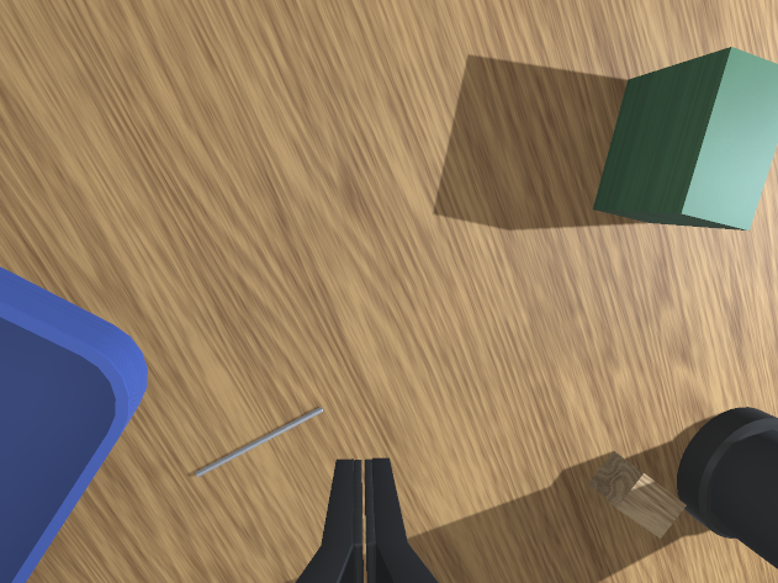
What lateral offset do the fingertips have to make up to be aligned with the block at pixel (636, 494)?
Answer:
It comes to 16.7 cm to the right.
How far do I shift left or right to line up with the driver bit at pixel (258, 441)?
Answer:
My estimate is 5.5 cm to the left.
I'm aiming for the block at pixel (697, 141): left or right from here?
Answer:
I'd say right.
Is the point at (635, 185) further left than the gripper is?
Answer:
No
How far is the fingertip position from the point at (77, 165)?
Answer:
roughly 18.4 cm
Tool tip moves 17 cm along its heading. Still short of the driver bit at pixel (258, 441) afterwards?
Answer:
No
